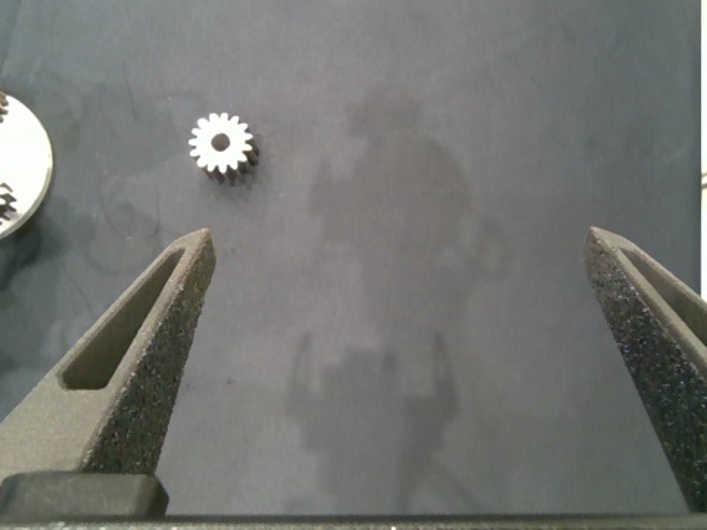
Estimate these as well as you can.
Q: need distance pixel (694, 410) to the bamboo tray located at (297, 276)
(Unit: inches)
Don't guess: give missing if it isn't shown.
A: missing
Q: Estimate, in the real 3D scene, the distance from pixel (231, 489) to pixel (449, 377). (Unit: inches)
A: 7.5
